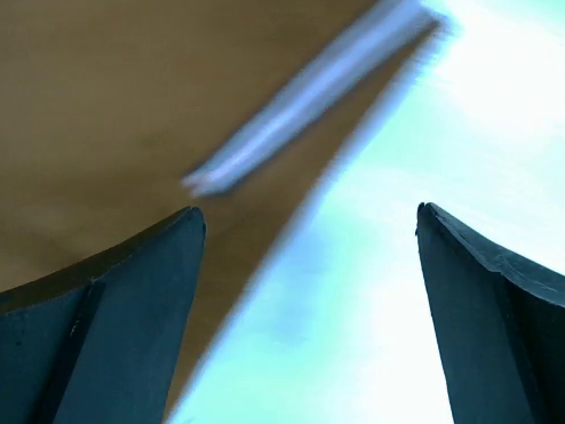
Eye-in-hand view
(1) How far in front of the tool tip does the trousers at <106, 28> sit along the gripper's axis, ignoring sideways offset? Roughly is fine. Reply in plain English.
Solution: About 10 centimetres along the axis.
(2) For alignment with the trousers at <106, 28>, would you move the gripper left or right? Reply in plain English.
Solution: Confirmed: left.
